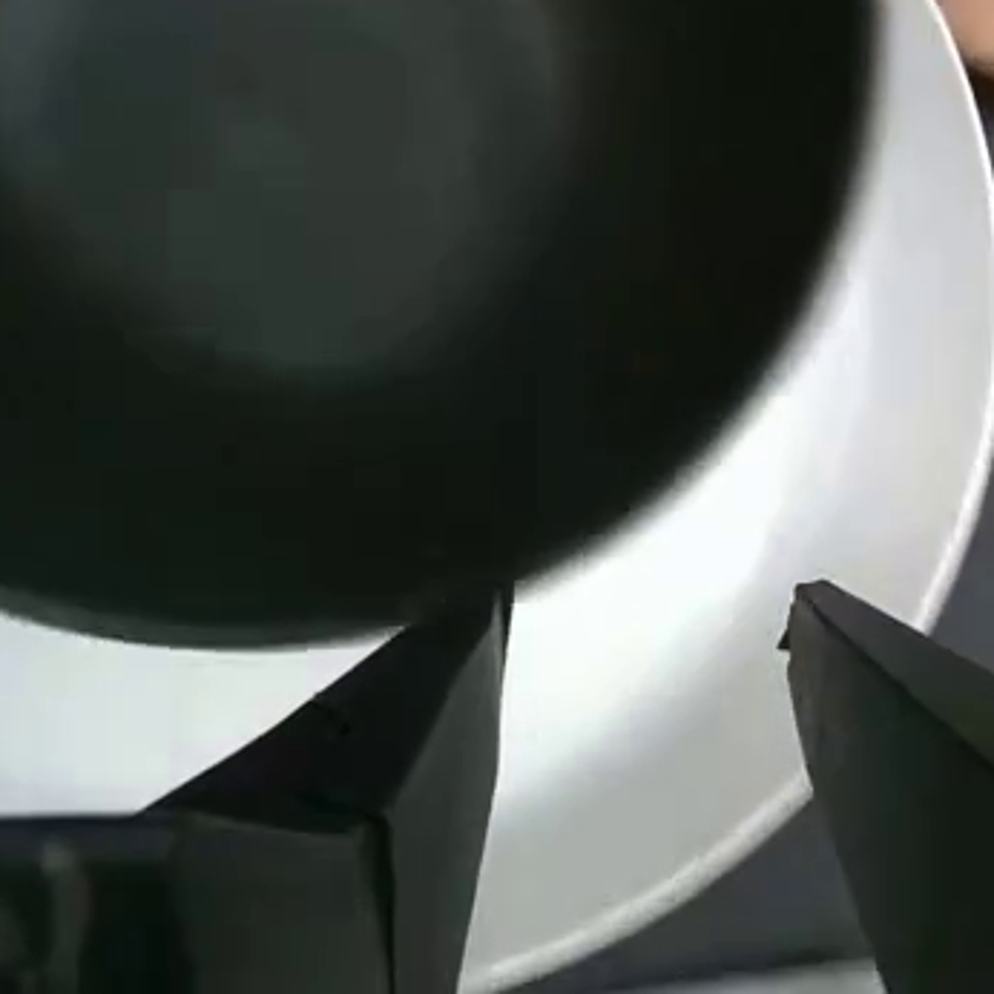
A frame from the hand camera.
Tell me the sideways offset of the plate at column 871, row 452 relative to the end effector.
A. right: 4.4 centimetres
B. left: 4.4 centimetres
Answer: A.
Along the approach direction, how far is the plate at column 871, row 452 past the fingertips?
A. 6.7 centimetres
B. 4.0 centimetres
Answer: A.
